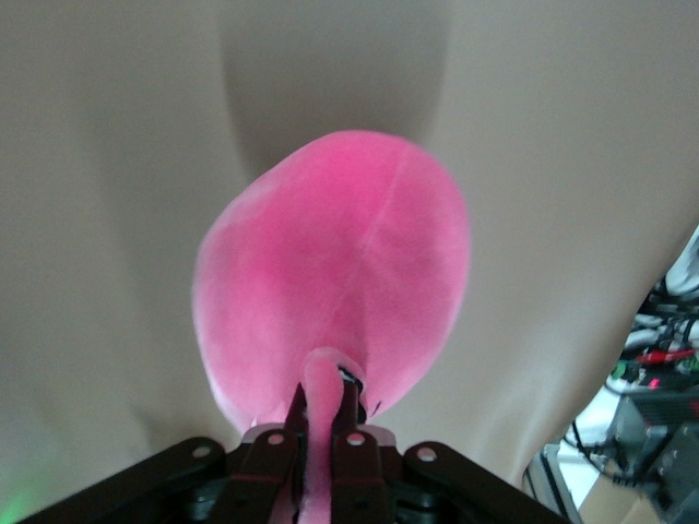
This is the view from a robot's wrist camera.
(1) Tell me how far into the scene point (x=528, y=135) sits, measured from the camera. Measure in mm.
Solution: 315
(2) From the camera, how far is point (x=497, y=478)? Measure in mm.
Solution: 103
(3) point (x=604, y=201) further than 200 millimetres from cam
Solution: yes
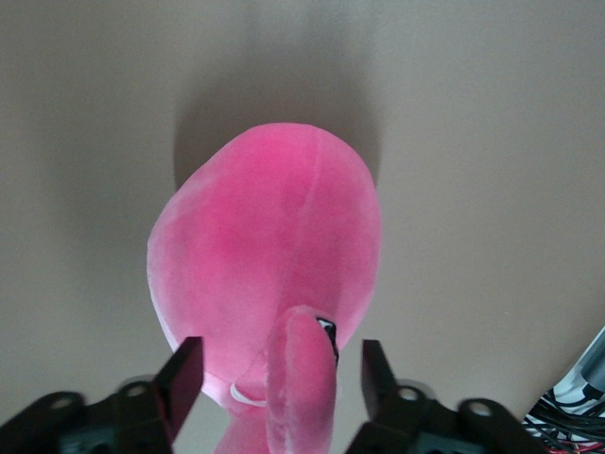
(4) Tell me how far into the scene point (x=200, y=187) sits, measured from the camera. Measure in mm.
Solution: 187
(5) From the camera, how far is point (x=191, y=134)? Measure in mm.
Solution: 252
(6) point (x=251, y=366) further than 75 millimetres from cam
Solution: yes
